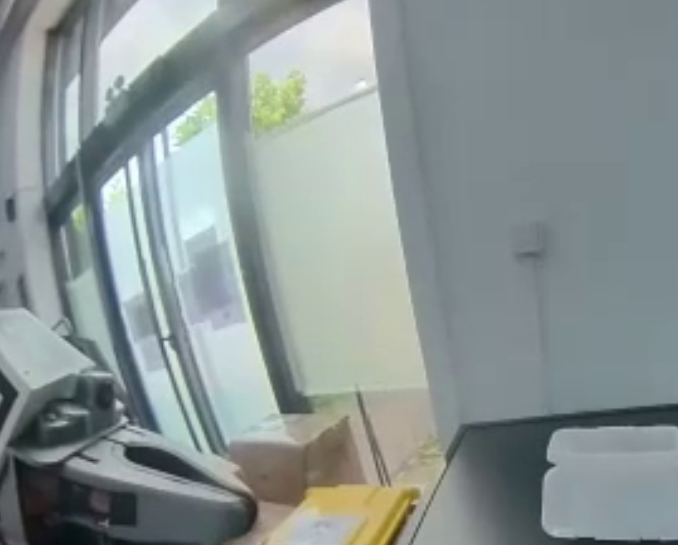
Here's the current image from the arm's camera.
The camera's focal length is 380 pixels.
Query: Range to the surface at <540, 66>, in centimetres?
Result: Roughly 97.1 centimetres.
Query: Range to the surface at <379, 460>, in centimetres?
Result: Roughly 155.9 centimetres.
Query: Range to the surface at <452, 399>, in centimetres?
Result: Roughly 113.8 centimetres.
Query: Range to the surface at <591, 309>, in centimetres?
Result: Roughly 88.7 centimetres.
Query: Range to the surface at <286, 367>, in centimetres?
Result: Roughly 198.6 centimetres.
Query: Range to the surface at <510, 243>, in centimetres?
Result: Roughly 103.0 centimetres.
